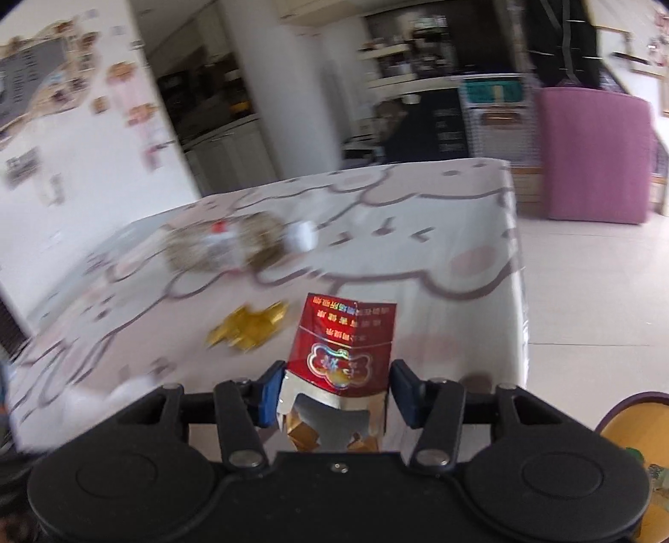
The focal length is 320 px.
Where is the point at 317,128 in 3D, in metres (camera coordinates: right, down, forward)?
(-0.123, -1.012, 2.109)

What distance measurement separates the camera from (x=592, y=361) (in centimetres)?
80.9

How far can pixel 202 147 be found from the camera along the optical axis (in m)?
2.59

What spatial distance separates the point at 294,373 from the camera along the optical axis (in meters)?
0.12

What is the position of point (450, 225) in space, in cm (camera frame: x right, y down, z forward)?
(12.3, -4.9, 32.3)

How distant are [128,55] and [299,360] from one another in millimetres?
1528

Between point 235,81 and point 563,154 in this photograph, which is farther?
point 235,81

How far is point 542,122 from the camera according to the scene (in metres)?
1.29

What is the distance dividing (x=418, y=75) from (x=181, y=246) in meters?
1.89

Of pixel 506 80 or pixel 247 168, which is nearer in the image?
pixel 506 80

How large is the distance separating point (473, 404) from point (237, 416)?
66 mm

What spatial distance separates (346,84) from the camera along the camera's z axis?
2.18m

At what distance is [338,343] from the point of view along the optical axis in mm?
126

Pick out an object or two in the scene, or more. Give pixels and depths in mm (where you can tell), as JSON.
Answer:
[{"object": "red box", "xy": [344, 355], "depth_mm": 123}, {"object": "round yellow bin", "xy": [634, 423]}, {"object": "big purple cushion", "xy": [592, 154], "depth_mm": 1189}]

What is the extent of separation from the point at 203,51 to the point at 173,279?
109.66 inches

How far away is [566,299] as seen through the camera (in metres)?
1.07

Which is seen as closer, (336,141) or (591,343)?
(591,343)

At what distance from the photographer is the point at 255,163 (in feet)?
8.12
